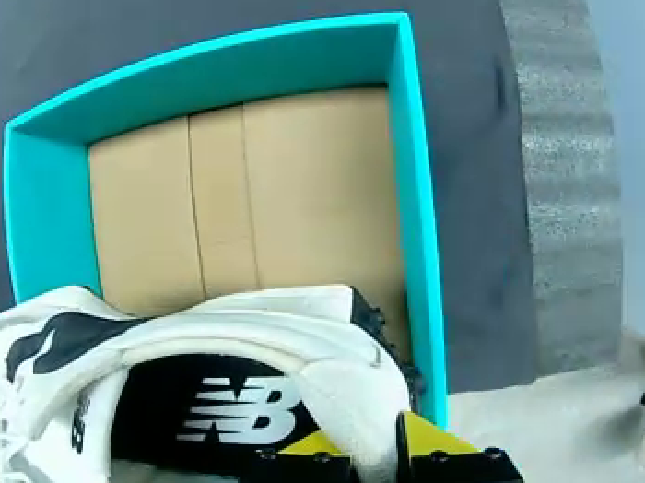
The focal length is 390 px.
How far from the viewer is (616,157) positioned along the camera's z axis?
344mm

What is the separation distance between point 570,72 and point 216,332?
437mm

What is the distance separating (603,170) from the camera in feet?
1.14

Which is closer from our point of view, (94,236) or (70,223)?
(70,223)

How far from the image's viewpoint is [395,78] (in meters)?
0.28

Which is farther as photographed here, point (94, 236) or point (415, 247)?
point (94, 236)

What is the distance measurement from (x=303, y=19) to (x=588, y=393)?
1482 millimetres

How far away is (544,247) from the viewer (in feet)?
1.19

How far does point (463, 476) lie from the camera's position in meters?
0.07

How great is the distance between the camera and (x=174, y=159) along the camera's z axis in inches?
15.42

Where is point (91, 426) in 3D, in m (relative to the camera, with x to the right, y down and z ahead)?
(-0.085, 0.062, 0.109)

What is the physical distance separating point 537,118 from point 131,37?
19.03 inches

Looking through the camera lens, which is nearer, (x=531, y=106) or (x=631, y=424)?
(x=531, y=106)

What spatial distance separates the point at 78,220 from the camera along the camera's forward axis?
1.267 ft

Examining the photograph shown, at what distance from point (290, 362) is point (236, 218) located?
29.4 centimetres

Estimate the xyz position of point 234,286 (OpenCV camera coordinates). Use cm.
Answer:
(-9.1, 4.5, 39.2)

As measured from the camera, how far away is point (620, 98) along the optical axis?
608mm
